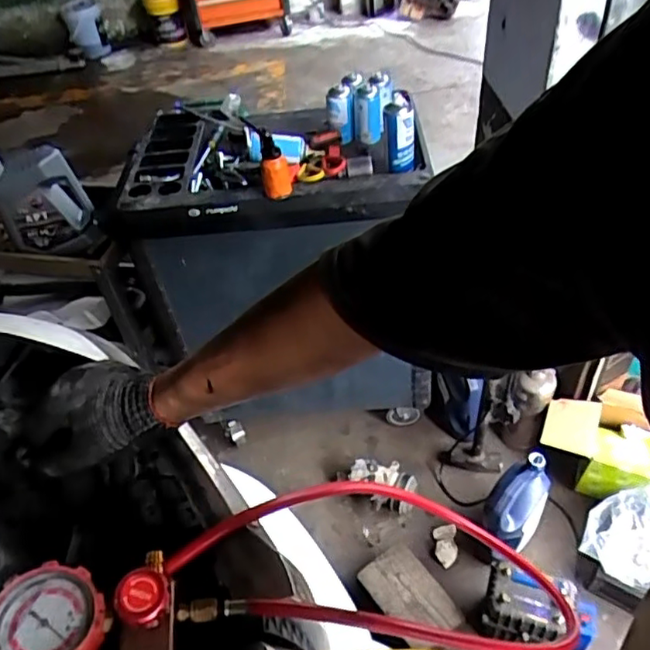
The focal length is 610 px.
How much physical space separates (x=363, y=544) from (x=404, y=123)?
1003 millimetres

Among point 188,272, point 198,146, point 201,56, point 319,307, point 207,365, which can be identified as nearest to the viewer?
point 319,307

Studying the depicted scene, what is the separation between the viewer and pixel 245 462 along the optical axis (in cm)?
157.6

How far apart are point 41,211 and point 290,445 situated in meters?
0.819

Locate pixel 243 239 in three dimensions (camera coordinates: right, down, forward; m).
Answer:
(-0.150, -0.157, 1.119)

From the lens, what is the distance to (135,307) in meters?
1.466

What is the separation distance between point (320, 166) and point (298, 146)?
49 millimetres

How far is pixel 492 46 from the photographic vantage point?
1007mm

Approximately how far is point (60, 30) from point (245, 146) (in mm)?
653

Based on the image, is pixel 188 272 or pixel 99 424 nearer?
pixel 99 424

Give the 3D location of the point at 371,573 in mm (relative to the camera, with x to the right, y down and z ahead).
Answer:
(104, 558, 1366)

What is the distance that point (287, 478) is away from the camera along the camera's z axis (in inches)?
63.88

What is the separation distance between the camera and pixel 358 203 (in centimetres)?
103.9

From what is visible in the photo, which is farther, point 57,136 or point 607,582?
point 57,136

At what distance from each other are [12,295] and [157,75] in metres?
0.645

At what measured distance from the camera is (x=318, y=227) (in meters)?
1.105

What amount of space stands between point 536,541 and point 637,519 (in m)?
0.214

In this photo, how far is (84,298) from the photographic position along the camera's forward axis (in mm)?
1472

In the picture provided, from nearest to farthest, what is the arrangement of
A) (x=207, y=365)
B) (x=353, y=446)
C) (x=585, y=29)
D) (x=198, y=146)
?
1. (x=207, y=365)
2. (x=585, y=29)
3. (x=198, y=146)
4. (x=353, y=446)

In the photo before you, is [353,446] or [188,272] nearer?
[188,272]

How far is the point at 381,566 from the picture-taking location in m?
1.364

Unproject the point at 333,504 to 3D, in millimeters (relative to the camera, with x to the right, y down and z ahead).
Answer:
(21, 448, 1514)

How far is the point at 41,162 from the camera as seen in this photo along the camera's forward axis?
3.574ft
